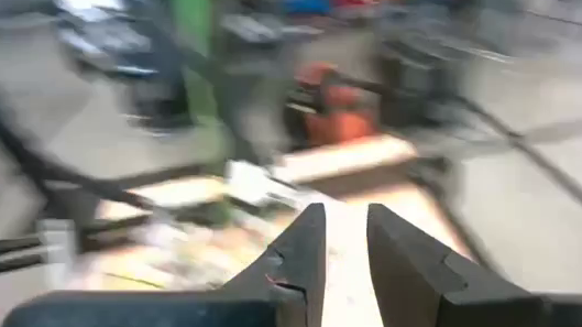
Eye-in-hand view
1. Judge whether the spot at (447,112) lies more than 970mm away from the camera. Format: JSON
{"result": true}
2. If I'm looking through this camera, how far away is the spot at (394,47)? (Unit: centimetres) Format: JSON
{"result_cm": 231.5}
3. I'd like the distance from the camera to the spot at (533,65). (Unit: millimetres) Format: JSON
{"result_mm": 2833}
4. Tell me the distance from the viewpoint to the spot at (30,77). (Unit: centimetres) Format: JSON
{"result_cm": 440.4}
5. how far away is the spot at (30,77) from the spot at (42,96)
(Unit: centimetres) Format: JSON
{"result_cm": 72.3}
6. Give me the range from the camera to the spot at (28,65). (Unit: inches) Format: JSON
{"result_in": 185.4}
